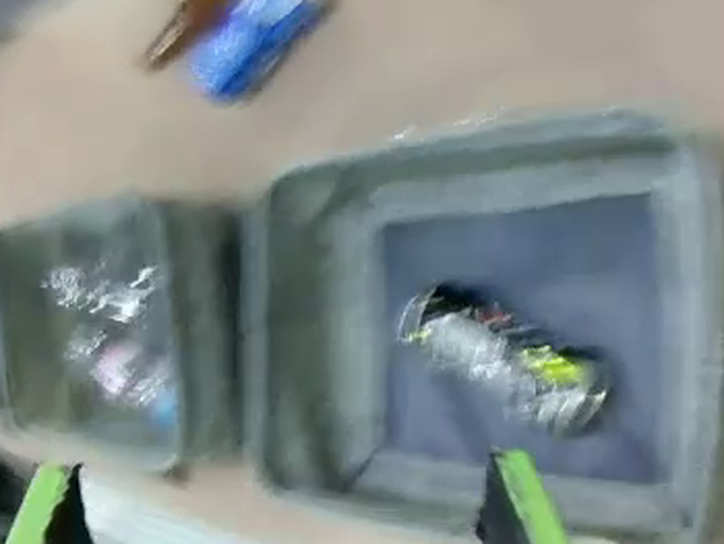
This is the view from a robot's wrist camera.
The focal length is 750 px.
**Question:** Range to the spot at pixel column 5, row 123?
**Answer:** The spot at pixel column 5, row 123 sits about 971 millimetres away.

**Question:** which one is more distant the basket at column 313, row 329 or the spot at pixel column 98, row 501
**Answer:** The spot at pixel column 98, row 501, by depth.

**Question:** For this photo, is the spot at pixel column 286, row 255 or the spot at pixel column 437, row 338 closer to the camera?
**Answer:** The spot at pixel column 437, row 338 is closer to the camera.

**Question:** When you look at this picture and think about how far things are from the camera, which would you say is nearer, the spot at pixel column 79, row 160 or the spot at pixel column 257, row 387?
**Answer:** The spot at pixel column 257, row 387.

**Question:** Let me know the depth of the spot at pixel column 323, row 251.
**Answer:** Approximately 527 millimetres.

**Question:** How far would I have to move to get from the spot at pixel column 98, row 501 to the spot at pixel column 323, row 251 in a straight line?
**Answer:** It comes to 674 millimetres.

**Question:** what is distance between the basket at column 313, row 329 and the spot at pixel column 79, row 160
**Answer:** Best guess: 448 millimetres.

